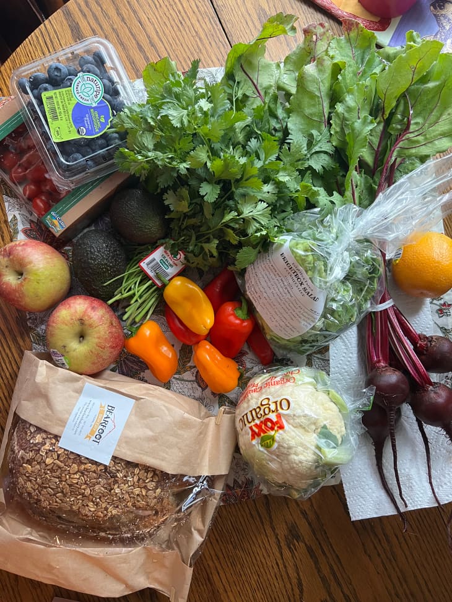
Query: With the gripper opened to 0.04 meters, will the red apple located at (84,335) fit between the fingers?
Result: No.
Query: Please check if the mini sweet pepper located at (153,350)'s width goes beyond 0.08 meters.
Result: No.
Query: Tell me the distance from the camera to the beet root located at (390,401). Measure in m. No need to be exact.
Result: 0.64
Query: open gripper how much for the dark green avocado located at (98,262) (m)? No need to be exact.
Result: 0.06
Query: Could you tell me how long the loaf of seeded bread located at (86,488) is in the real world (m)? No need to be exact.
Result: 0.18
